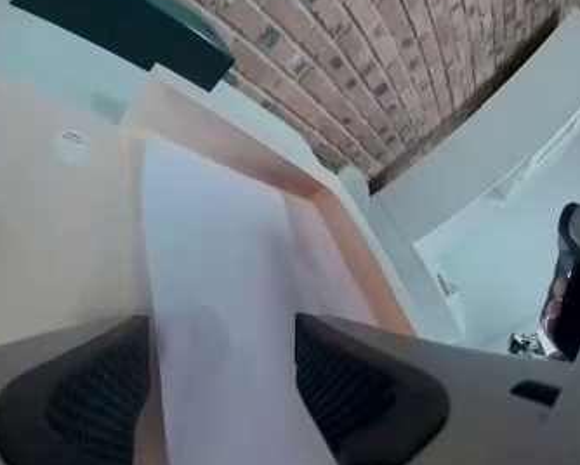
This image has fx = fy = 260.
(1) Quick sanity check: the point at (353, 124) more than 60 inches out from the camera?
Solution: no
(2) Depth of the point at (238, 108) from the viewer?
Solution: about 15.9 inches
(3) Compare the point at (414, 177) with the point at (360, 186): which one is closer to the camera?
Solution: the point at (360, 186)
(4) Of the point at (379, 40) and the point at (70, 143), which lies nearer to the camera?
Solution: the point at (70, 143)
